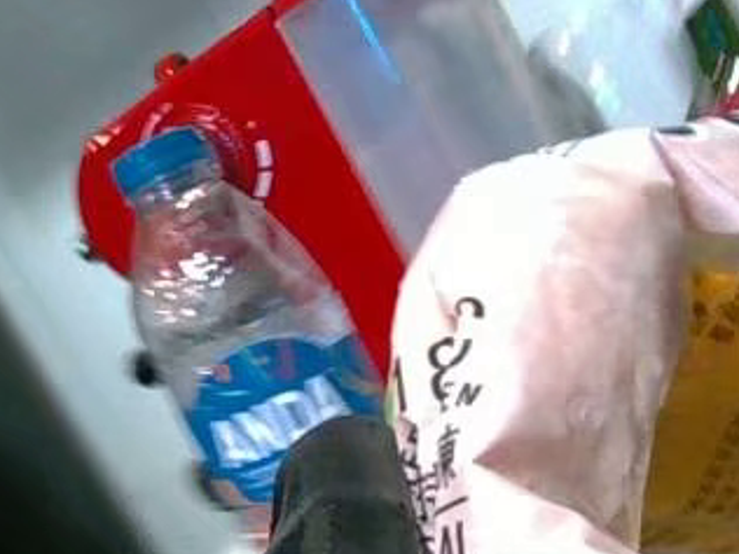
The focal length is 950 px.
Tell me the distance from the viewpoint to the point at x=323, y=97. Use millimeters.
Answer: 465 mm
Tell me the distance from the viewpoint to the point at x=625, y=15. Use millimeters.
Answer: 587 mm
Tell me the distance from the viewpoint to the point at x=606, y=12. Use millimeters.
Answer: 597 mm
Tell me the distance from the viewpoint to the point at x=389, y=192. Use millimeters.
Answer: 467 mm
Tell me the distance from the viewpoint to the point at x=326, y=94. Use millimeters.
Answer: 465 mm
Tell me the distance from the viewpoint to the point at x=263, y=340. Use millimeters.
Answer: 274 mm
